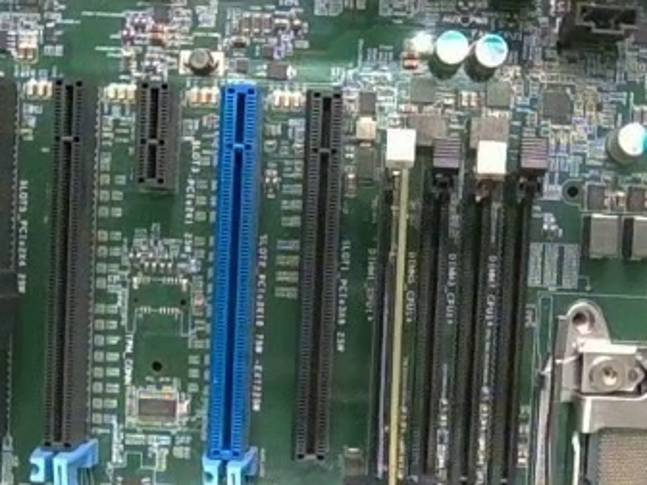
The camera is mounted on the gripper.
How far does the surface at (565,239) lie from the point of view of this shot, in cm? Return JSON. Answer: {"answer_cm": 18.9}
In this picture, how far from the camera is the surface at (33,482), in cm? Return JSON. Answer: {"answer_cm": 19.3}
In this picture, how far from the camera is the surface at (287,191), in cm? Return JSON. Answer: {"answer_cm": 19.1}
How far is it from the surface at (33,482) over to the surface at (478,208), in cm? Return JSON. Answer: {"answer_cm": 13.2}
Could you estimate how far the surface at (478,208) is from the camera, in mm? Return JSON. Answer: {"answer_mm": 186}
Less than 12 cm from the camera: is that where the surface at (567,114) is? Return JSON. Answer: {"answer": false}
